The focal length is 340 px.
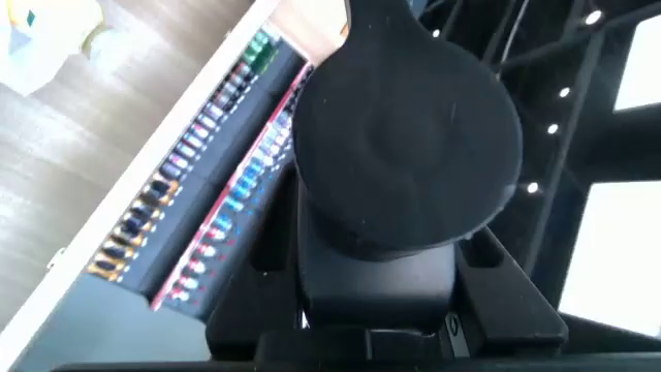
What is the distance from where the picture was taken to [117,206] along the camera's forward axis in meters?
0.35

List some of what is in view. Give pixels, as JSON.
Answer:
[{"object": "black bottle", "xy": [402, 134]}]
